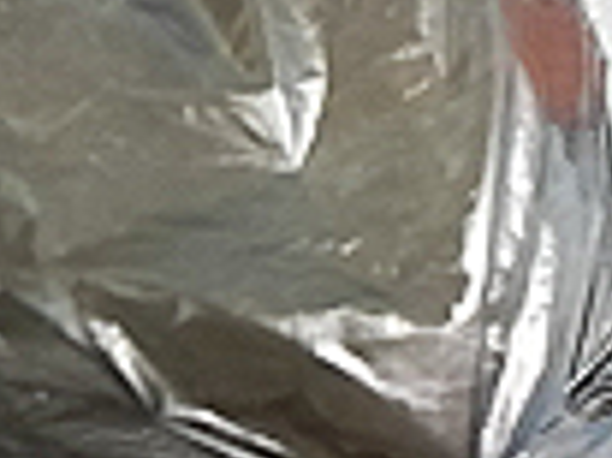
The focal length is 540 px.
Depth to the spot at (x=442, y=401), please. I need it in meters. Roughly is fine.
About 0.12 meters
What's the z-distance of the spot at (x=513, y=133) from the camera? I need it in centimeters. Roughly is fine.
About 13 centimeters
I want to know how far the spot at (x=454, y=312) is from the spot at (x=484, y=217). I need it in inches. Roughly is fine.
About 1 inch
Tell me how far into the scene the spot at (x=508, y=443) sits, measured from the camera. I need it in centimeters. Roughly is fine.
About 13 centimeters
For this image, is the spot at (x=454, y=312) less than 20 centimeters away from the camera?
Yes
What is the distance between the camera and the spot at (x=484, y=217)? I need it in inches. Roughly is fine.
About 5 inches
